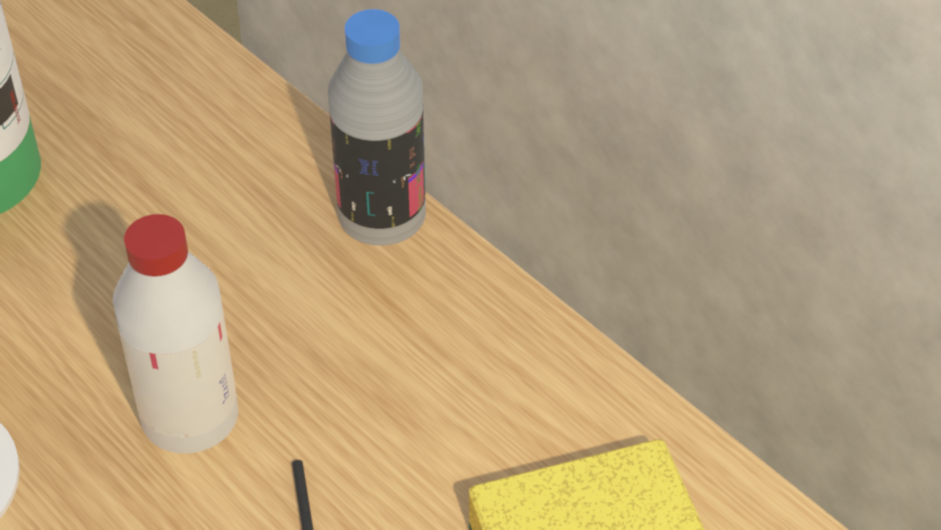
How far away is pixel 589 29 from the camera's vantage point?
1390mm

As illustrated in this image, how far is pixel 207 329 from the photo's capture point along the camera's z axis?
91.2cm

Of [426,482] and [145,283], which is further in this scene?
[426,482]

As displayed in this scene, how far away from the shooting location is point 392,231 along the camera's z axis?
1067 mm

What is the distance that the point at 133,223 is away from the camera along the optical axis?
888 mm

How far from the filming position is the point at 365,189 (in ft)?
3.407

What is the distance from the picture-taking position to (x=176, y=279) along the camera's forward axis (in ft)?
2.919

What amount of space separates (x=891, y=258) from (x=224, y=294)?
1.606 ft

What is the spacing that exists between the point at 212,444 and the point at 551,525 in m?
0.199

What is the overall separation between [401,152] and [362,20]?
0.082m

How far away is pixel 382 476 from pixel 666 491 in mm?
156

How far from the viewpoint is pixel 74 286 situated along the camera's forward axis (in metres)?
1.053

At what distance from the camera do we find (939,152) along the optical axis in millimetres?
1168

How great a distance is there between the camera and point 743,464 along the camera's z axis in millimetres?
972

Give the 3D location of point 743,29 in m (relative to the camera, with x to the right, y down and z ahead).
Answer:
(0.191, -0.164, 1.251)

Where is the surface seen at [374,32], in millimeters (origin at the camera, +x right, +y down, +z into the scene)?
(-52, -126, 976)

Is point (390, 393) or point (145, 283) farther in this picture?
point (390, 393)

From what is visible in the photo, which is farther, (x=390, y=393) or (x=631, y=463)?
(x=390, y=393)

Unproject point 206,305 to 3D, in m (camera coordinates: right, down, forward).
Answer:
(-0.133, 0.021, 0.906)

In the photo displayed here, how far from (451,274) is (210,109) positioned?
209 millimetres

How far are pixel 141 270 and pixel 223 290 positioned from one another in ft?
0.565
